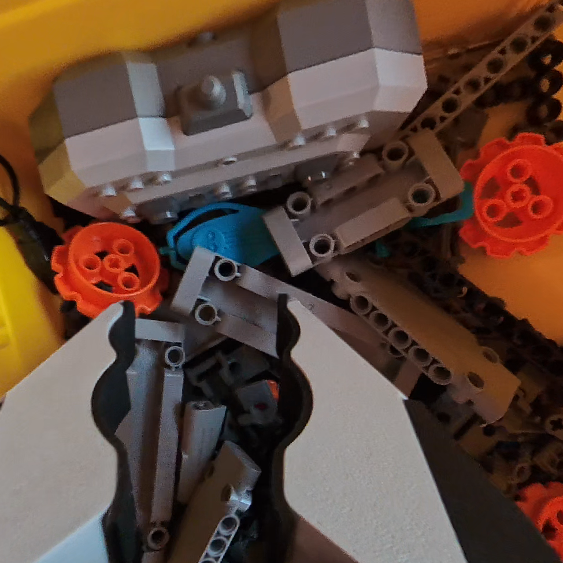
**What's the z-distance of the spot at pixel [91, 462] from the camera? I need it in centimetres.**
Looks like 7.2 centimetres.

**How far into the scene is the spot at pixel [248, 462], counting from the camera? I need it in centimetres.**
Roughly 14.8 centimetres.

**What's the camera's distance to the spot at pixel [177, 277]? I need it in centimetres.**
It's roughly 16.1 centimetres from the lens.

**What's nearer the camera in this picture, the spot at pixel [416, 223] or the spot at pixel [4, 278]?**
The spot at pixel [4, 278] is in front.

**Is the spot at pixel [77, 248] at less than 9.5 centimetres from the camera?**
No.

**Where along the depth axis is the spot at pixel [478, 219], counting from the camera? I need it in centimetres.**
About 16.9 centimetres from the camera.

